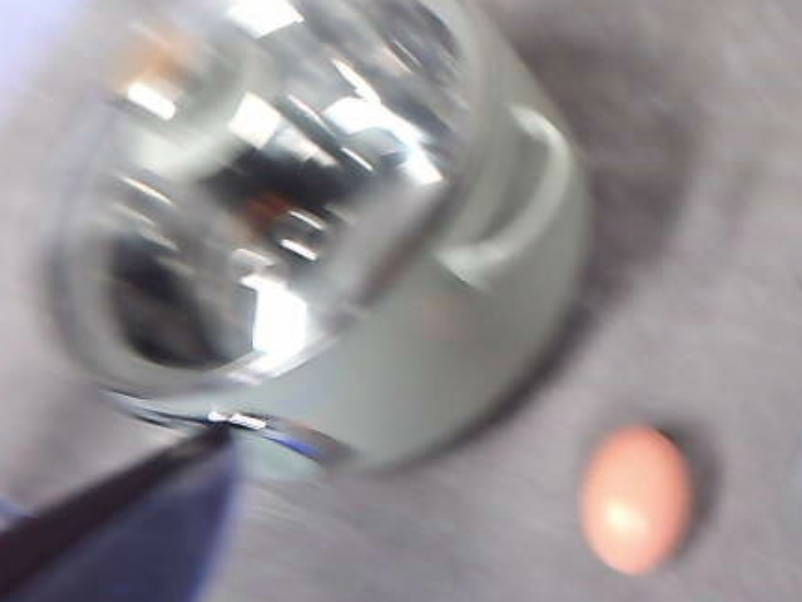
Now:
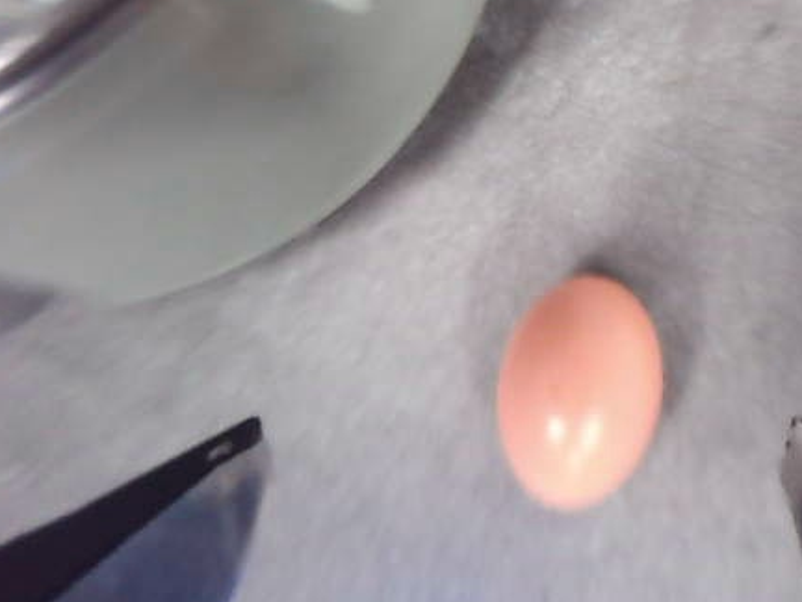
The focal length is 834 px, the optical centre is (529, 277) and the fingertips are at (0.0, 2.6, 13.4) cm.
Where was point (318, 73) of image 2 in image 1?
[473, 325]
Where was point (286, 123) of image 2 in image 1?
[458, 346]
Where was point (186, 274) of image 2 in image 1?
[411, 439]
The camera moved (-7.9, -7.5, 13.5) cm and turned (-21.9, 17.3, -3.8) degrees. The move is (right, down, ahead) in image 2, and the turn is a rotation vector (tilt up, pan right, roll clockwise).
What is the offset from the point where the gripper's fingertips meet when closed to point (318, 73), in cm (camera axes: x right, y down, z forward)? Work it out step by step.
Match in image 1: (473, 325)
Lens distortion: small
With the camera's turn undone = (473, 325) rotated by (21.9, -17.3, 3.8) degrees = (200, -29)
Disparity in x = 200 - 318 = -118 px
Pixels from centre = 200 - 529 = -329 px
Depth = (focal length * move right - pixels from centre * move ahead) / disparity = (834 * (-7.9) - (-329) * 13.5) / (-118) = (-6588.6 - (-4441.5)) / (-118) = -2147.1 / (-118) = 18.2 cm
Right of the camera = (x - centre x) * depth / focal length = (318 - 529) * 18.2 / 834 = -4.6 cm
Down from the camera = (y - centre y) * depth / focal length = (73 - 277) * 18.2 / 834 = -4.5 cm
From the fingertips = (right, down, depth) - fingertips = (-4.6, -4.5, 18.2) - (0.0, 2.6, 13.4) = (-4.6, -7.1, 4.8) cm
Between the fingers? no
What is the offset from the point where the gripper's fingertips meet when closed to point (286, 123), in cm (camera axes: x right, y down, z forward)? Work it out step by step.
Match in image 1: (458, 346)
Lens distortion: small
With the camera's turn undone = (458, 346) rotated by (21.9, -17.3, 3.8) degrees = (183, -6)
Disparity in y = -6 - 123 = -129 px
Pixels from centre = -6 - 277 = -283 px
Depth = (focal length * move down - pixels from centre * move ahead) / disparity = (834 * (-7.5) - (-283) * 13.5) / (-129) = (-6255 - (-3820.5)) / (-129) = -2434.5 / (-129) = 18.9 cm
Right of the camera = (x - centre x) * depth / focal length = (286 - 529) * 18.9 / 834 = -5.5 cm
Down from the camera = (y - centre y) * depth / focal length = (123 - 277) * 18.9 / 834 = -3.5 cm
From the fingertips = (right, down, depth) - fingertips = (-5.5, -3.5, 18.9) - (0.0, 2.6, 13.4) = (-5.5, -6.1, 5.5) cm
Between the fingers? no
